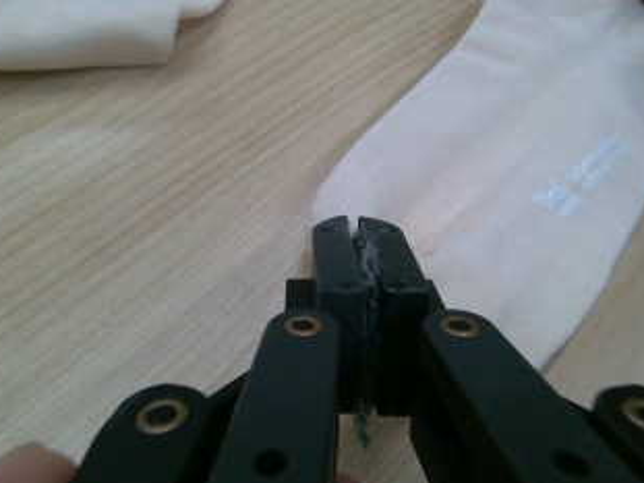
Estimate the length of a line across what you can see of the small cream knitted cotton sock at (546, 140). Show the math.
True size ~ 8.2 cm
Endpoints: (436, 67), (643, 205)
Size in the image = sqrt((643 - 436)**2 + (205 - 67)**2) = 249 px
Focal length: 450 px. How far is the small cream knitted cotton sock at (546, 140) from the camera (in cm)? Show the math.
Distance from the camera = focal length * true size / size in the image = 450 * 8.2 / 249 = 14.8 cm
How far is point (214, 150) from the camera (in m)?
0.139
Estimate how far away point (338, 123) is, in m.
0.148
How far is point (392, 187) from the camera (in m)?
0.128
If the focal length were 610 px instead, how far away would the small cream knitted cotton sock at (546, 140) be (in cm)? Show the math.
Distance from the camera = focal length * true size / size in the image = 610 * 8.2 / 249 = 20.1 cm
